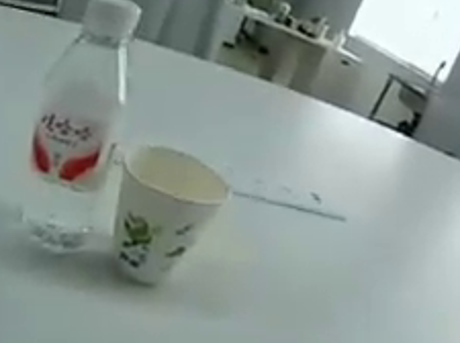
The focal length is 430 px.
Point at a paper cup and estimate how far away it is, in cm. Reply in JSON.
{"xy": [162, 221], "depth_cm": 26.9}
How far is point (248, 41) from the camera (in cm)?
462.5
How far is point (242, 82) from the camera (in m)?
0.926
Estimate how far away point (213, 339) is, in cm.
28.1
